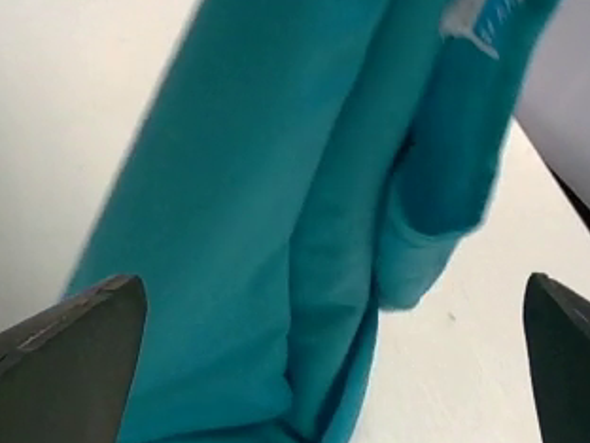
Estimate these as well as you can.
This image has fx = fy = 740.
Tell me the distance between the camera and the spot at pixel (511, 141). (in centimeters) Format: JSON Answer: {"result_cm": 69.9}
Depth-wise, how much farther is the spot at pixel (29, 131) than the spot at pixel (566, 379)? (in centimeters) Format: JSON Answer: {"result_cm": 48.5}
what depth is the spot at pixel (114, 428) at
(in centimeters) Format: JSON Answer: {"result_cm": 13.7}
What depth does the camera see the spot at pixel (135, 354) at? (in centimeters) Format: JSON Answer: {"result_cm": 15.0}
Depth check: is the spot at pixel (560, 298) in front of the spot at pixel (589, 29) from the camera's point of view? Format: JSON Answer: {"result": true}
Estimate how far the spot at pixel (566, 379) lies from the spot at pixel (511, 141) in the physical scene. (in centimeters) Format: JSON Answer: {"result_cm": 61.3}
